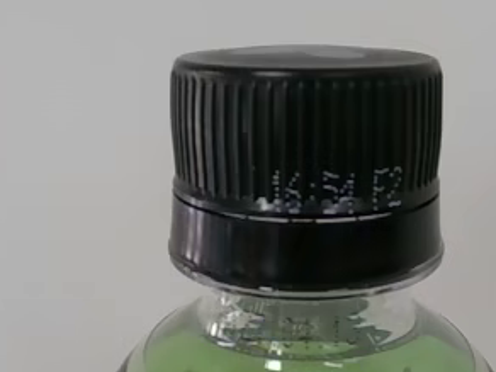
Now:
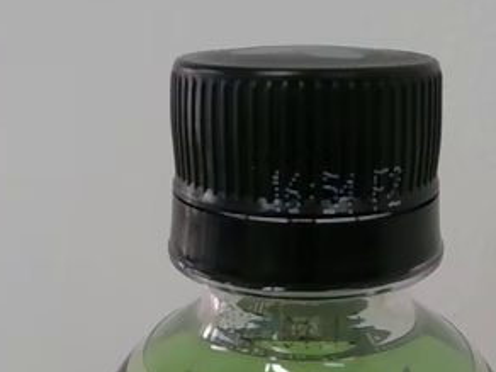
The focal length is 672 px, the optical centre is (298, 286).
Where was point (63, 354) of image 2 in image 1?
[54, 237]
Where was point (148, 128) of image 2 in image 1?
[65, 35]
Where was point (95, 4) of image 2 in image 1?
out of view
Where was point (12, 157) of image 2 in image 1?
out of view
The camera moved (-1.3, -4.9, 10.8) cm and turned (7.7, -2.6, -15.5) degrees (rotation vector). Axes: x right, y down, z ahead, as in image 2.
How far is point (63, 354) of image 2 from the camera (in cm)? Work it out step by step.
Same point in image 1: (54, 237)
Lens distortion: small
Corrected for the turn = (54, 237) rotated by (-7.7, 2.6, 15.5) degrees = (99, 268)
Shift in y = 268 - 354 = -86 px
Pixels from centre = 268 - 286 = -18 px
Depth = (focal length * move down - pixels from centre * move ahead) / shift = (672 * (-4.9) - (-18) * 10.8) / (-86) = (-3292.8 - (-194.4)) / (-86) = -3098.4 / (-86) = 36.0 cm
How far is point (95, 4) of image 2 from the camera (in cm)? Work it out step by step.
Same point in image 1: out of view, so can't triangulate
Depth by eye ~ 27.8 cm
